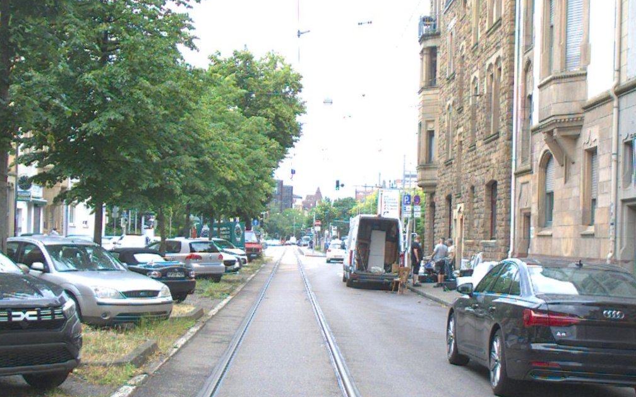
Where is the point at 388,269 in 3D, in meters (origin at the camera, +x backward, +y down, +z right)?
(-37.88, 2.51, 2.60)

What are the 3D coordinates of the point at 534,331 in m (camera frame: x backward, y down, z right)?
(-10.25, 1.27, 2.18)

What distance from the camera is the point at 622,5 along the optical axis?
73.1 ft

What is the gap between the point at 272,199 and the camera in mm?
64500

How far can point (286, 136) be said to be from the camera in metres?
63.8

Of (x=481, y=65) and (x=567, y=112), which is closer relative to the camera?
(x=567, y=112)

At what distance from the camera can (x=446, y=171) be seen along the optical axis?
46.8 meters

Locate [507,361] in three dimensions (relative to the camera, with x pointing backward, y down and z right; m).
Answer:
(-10.42, 1.60, 1.94)

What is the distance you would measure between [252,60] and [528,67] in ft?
109

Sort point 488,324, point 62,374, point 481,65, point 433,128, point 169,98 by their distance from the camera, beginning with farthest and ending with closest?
point 433,128 > point 481,65 > point 169,98 > point 488,324 > point 62,374

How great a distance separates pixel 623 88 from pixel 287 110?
41.7 meters

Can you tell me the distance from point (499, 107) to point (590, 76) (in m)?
9.32

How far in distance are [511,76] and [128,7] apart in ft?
52.8

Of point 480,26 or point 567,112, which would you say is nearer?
point 567,112

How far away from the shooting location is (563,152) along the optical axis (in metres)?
26.5

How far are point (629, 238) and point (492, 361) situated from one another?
39.1ft

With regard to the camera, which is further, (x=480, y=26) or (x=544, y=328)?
(x=480, y=26)

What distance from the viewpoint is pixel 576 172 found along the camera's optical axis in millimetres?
25273

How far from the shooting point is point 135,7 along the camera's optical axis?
20079mm

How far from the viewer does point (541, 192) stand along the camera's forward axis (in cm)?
2923

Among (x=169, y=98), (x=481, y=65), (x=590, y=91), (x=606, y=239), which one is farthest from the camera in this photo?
(x=481, y=65)

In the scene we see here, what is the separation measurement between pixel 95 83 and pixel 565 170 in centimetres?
1311

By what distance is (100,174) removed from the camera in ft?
65.1
